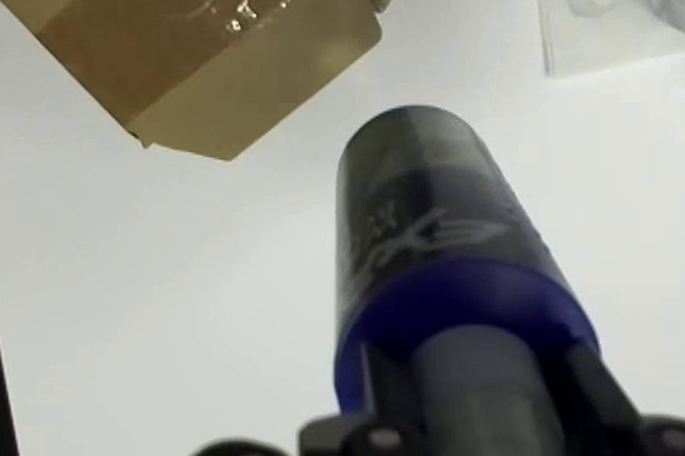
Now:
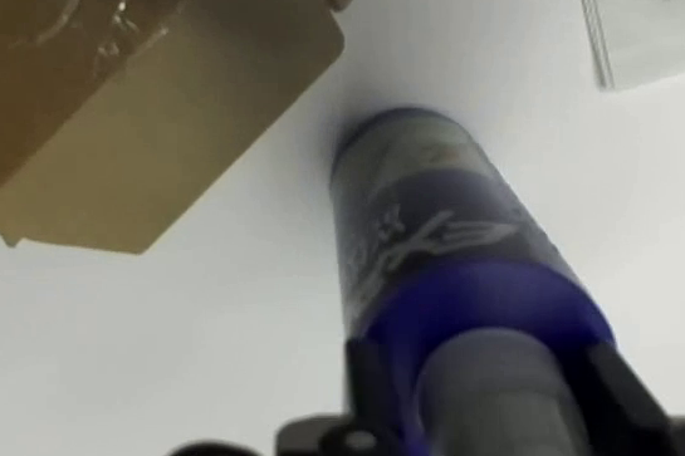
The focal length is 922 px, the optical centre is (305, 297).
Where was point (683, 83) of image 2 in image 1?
[602, 77]
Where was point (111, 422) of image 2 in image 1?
[177, 281]
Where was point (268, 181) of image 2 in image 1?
[311, 118]
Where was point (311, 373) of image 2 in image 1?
[324, 258]
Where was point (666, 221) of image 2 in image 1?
[583, 171]
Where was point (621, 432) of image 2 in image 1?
on the gripper
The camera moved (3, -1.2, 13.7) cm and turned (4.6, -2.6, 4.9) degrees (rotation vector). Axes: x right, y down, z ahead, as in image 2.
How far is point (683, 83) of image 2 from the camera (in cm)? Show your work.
Same point in image 1: (602, 77)
Lens distortion: small
With the camera's turn undone = (602, 77) rotated by (-4.6, 2.6, -4.9) degrees = (627, 125)
Shift in x = 627 - 683 = -56 px
Pixels from centre = 627 - 305 = 322 px
Depth = (focal length · move right - pixels from centre · move ahead) / shift = (922 · 3 - 322 · 13.7) / (-56) = (2766 - 4411.4) / (-56) = -1645.4 / (-56) = 29.4 cm
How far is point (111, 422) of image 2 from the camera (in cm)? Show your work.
Same point in image 1: (177, 281)
Lens distortion: small
With the camera's turn undone = (177, 281) rotated by (-4.6, 2.6, -4.9) degrees = (221, 364)
Shift in x = 221 - 111 = 110 px
Pixels from centre = 221 - 305 = -84 px
Depth = (focal length · move right - pixels from centre · move ahead) / shift = (922 · 3 - (-84) · 13.7) / 110 = (2766 - (-1150.8)) / 110 = 3916.8 / 110 = 35.6 cm
